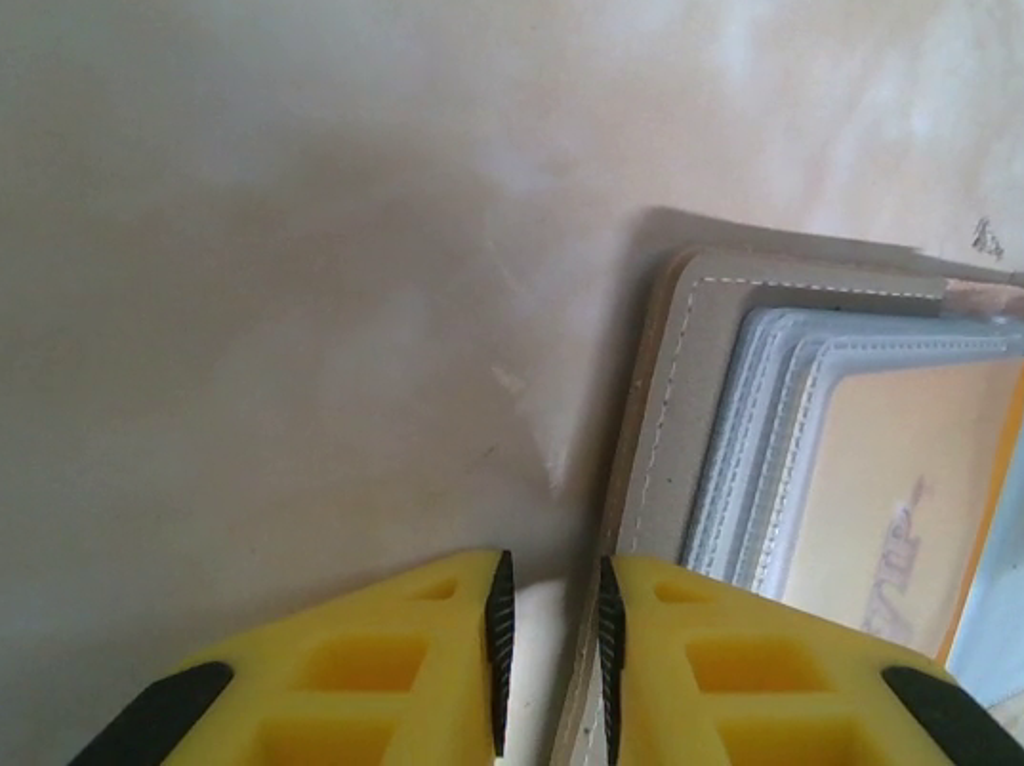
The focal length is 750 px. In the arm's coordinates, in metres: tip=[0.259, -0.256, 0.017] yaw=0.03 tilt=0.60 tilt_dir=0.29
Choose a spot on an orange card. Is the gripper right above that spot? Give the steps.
Orange card: pixel (908, 500)
Going straight down, the gripper lands at: (540, 571)
Gap right in the picture: about 0.060 m
Gap up in the picture: about -0.003 m
Picture right, in the arm's axes = (cos(yaw), sin(yaw)) = (cos(0.03), sin(0.03)) = (1.000, 0.030)
Picture up, in the arm's axes = (-sin(yaw), cos(yaw)) = (-0.030, 1.000)
Move = gap right * picture right + gap up * picture up = 0.060 * (1.000, 0.030) + (-0.003) * (-0.030, 1.000) = (0.060, -0.001) m
Goal = tip + move = (0.259, -0.256) + (0.060, -0.001) = (0.319, -0.257) m
Distance to move = sqrt(0.060^2 + (-0.001)^2) = 0.060 m
Lined up (within 0.02 m)? 0.060 >= 0.02, so no
